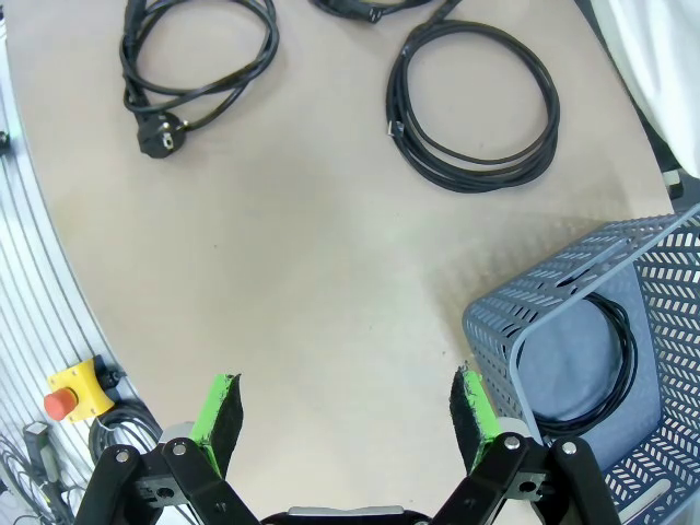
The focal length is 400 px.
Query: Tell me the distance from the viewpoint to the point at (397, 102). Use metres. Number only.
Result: 0.309
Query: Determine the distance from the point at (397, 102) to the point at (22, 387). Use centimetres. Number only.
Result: 69.2
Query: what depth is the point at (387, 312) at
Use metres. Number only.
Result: 0.338
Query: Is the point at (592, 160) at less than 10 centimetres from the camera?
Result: no
